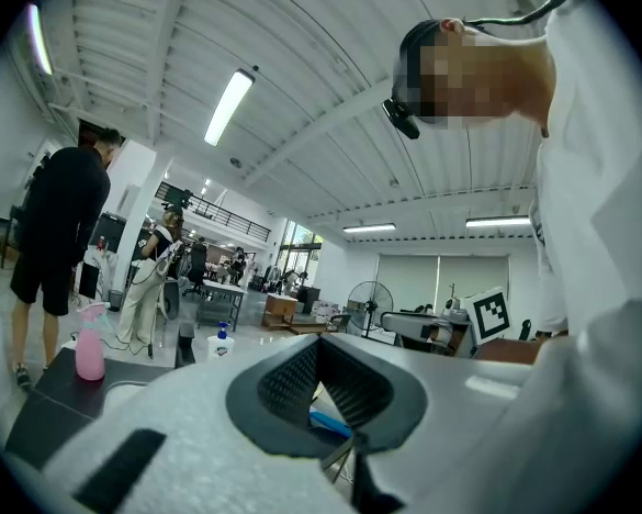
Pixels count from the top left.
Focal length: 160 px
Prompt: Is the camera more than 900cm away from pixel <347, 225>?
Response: No

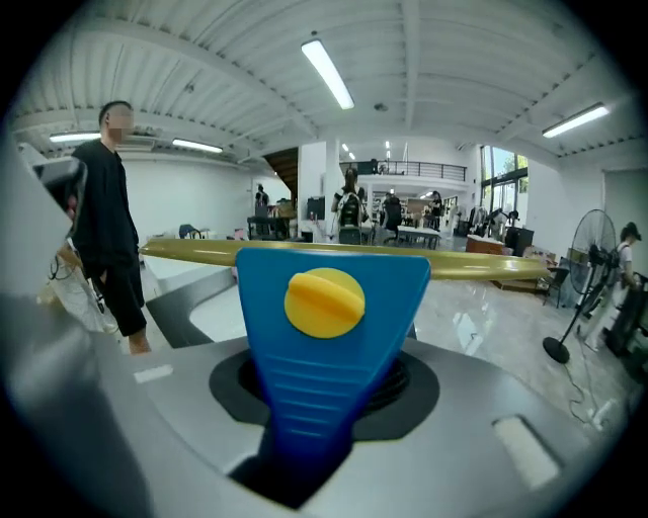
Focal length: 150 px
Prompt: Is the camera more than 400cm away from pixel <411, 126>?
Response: No

